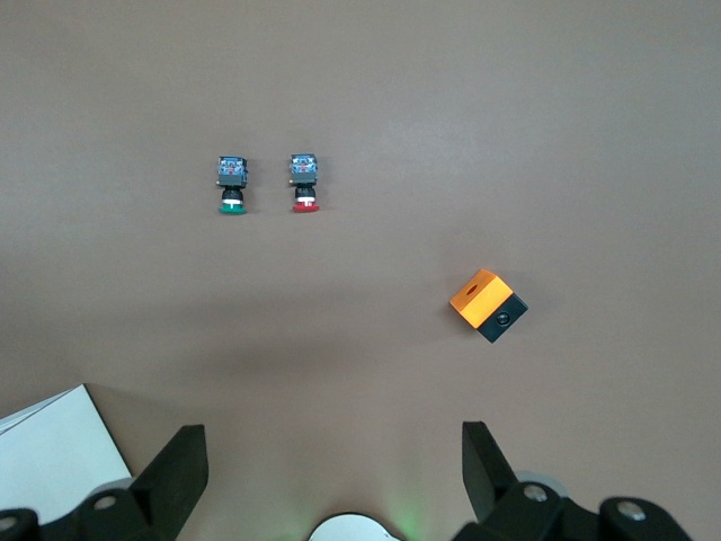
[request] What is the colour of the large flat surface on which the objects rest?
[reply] The surface is a greyish beige.
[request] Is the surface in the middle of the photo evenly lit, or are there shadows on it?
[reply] There are soft shadows
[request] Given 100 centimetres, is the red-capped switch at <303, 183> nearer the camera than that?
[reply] Yes
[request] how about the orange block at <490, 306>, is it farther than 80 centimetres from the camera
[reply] No
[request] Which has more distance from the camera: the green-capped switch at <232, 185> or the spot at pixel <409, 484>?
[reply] The spot at pixel <409, 484>
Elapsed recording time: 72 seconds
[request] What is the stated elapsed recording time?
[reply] The stated elapsed recording time is 72 seconds.
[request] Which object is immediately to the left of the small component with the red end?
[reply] The small component with the green end
